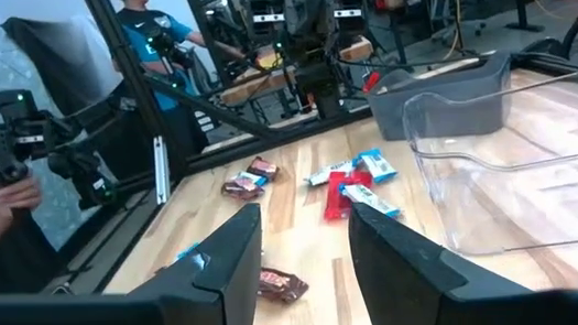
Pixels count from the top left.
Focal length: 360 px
viewer distance to the surface at 446,15:
3.7 m
distance from camera to the surface at 127,52:
0.7 m
the surface at 17,259 distance from lens:
2.4 m
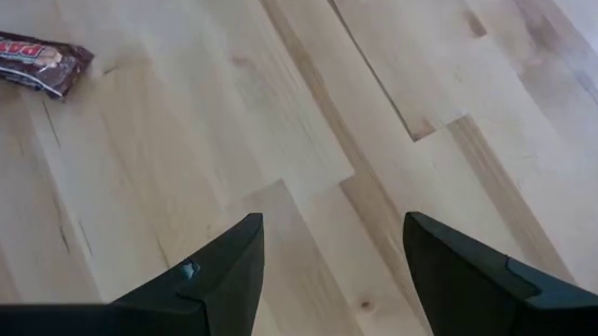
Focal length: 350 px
viewer distance to the surface at 299,262:
0.2 m
distance from camera to the surface at 476,191:
0.2 m
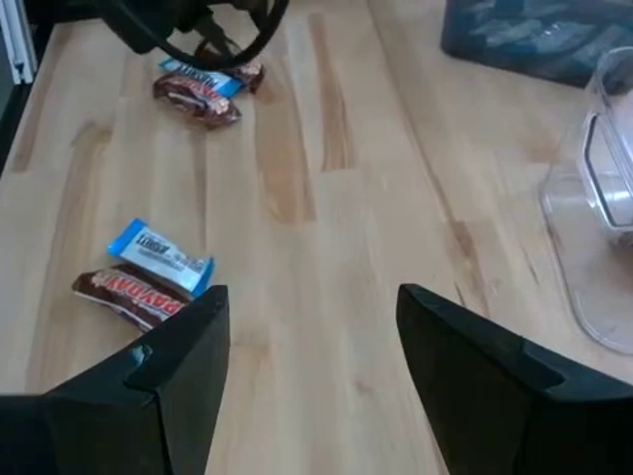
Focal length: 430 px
viewer distance to the surface at 376,364:
0.3 m
distance from camera to the surface at 472,123:
0.4 m
